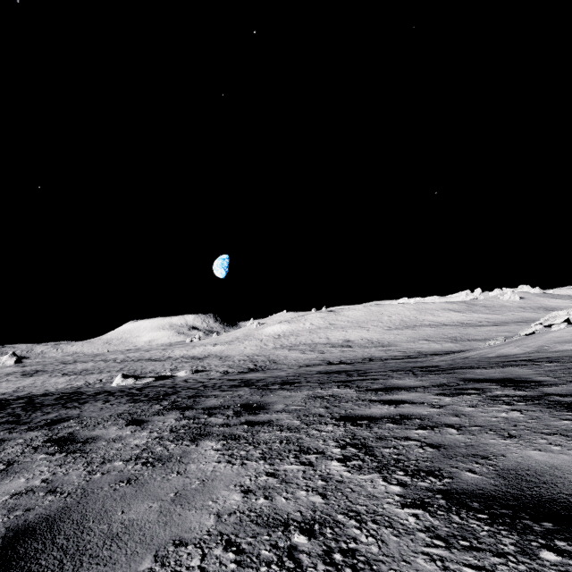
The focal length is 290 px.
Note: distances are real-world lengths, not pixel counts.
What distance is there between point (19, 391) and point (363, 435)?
146ft

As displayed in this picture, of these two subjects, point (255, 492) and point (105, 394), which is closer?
point (255, 492)

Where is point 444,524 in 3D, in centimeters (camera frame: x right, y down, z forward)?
(72, 109, 130)

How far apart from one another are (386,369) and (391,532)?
8.88 m

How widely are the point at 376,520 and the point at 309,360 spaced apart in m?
35.5

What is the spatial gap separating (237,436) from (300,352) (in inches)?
1751

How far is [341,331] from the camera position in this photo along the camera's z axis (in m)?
63.8

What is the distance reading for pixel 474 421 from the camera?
9.21 feet

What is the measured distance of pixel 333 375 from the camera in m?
9.81

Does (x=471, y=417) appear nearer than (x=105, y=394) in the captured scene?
Yes

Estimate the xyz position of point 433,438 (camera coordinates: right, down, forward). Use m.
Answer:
(1.27, 1.31, 2.45)

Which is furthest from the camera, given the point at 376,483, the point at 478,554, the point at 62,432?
the point at 62,432

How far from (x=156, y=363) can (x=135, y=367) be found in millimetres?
4806

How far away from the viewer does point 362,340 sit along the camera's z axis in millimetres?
50469

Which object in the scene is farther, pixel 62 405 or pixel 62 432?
pixel 62 405

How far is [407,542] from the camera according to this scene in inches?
47.8

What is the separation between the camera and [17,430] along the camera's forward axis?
523 centimetres

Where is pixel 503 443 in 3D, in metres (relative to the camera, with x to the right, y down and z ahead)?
(1.65, 1.19, 2.16)

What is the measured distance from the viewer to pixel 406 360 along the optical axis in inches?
810

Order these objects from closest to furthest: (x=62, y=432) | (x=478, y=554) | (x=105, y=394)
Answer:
(x=478, y=554), (x=62, y=432), (x=105, y=394)

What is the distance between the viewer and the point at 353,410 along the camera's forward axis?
3910 millimetres

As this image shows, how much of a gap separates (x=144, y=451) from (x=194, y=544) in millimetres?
2048

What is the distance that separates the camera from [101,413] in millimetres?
6371
